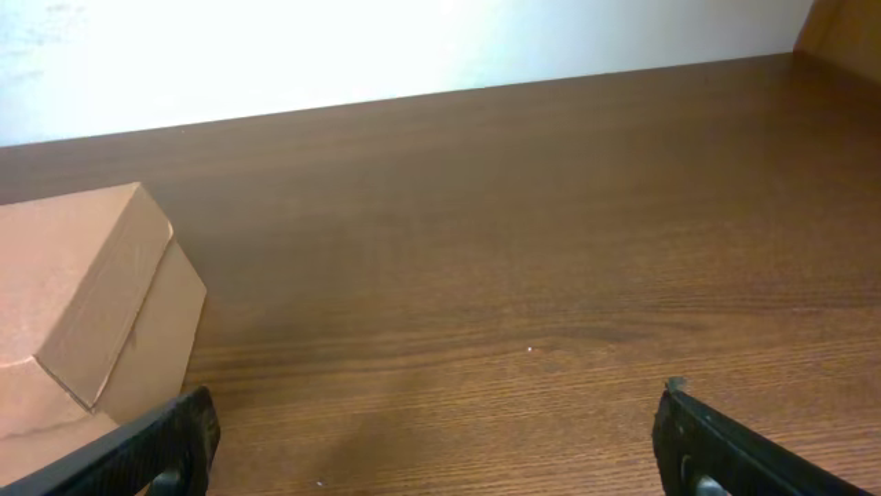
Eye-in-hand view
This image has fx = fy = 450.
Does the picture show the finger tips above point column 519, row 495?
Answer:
Yes.
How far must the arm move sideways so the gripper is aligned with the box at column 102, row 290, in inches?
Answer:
Should be 6.6 in left.
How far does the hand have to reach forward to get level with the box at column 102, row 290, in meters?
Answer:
Still 0.119 m.
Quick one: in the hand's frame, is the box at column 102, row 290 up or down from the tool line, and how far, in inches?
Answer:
Move 1.6 in down.
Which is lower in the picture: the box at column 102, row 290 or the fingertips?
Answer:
In the picture, the fingertips appear lower than the box at column 102, row 290.
